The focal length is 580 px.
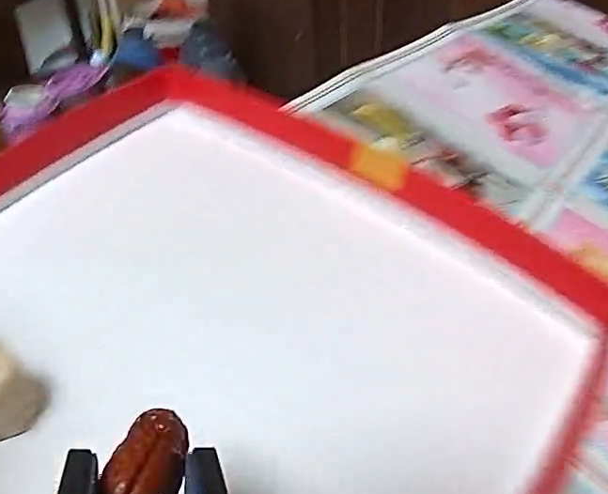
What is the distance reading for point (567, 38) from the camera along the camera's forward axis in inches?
19.50

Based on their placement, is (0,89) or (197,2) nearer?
(0,89)

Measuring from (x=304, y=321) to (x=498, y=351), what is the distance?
7.7 centimetres

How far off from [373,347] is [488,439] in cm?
5.4

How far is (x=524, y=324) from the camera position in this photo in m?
0.23

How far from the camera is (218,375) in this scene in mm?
194

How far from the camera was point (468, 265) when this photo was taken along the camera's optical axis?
24.5 centimetres

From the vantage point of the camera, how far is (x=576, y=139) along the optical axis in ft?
1.17

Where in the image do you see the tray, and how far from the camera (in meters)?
(501, 239), 0.235 meters

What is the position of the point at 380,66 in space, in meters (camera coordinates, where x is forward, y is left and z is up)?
(0.386, -0.057, 0.123)

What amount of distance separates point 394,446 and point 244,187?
0.464 feet

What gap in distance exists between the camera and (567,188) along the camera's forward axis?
31.2 cm

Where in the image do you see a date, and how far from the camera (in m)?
[144, 474], 0.107 m

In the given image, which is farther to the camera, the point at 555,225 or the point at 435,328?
the point at 555,225

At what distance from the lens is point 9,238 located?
0.781ft

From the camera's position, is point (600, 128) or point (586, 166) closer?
point (586, 166)

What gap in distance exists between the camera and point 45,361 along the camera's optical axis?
0.19 metres

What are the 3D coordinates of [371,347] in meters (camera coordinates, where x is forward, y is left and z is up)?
(0.210, -0.025, -0.036)

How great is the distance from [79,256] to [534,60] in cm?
39.5
